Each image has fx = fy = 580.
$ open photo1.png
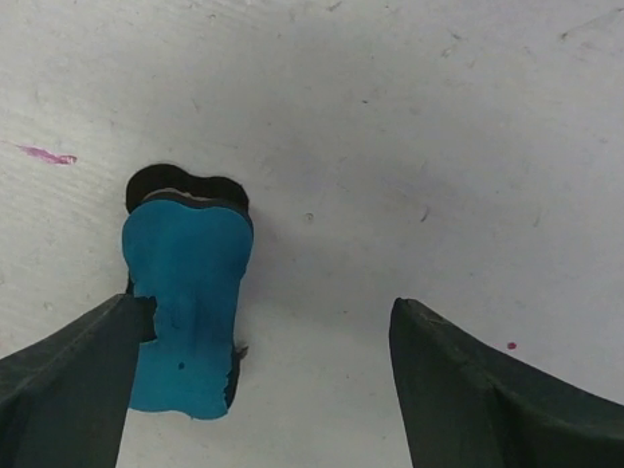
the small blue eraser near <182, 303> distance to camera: 6.7 in.
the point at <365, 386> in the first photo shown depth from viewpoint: 8.4 in.
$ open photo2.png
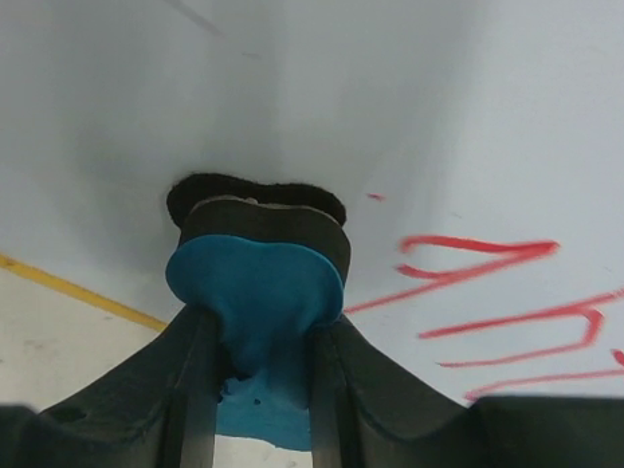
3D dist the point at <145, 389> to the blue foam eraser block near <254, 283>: 1.6 in.
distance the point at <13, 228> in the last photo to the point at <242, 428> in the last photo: 3.3 in.
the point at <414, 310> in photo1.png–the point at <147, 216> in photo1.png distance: 3.2 in.
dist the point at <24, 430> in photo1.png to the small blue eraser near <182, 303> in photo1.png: 3.7 in.
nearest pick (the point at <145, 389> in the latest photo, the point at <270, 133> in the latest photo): The point at <145, 389> in the latest photo.
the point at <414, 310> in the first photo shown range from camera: 5.1 in.
